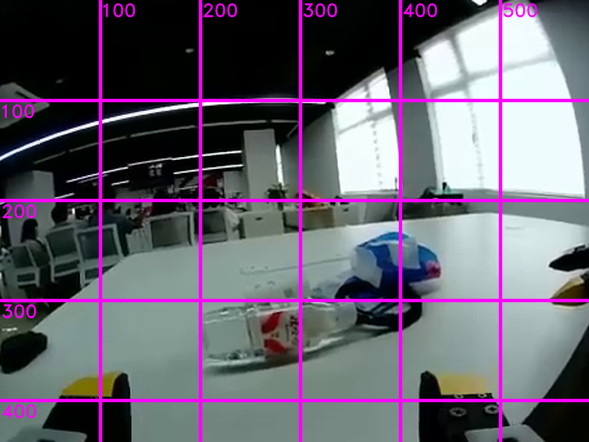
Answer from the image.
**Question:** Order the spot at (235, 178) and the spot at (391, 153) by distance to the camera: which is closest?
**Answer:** I'd say the spot at (391, 153).

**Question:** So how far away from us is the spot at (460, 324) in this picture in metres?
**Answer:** 0.3 m.

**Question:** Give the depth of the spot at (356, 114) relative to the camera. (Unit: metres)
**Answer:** Close to 4.7 m.

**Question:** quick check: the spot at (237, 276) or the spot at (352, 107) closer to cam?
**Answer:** Closer: the spot at (237, 276)

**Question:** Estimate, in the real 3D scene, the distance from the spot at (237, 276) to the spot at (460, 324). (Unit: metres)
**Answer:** I'd say 0.5 m.

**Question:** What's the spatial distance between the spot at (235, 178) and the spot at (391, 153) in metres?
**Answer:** About 3.2 m, straight-line.

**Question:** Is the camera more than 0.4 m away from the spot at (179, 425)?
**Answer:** no

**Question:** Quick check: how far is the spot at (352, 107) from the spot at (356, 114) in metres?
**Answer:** Looks like 0.2 m.

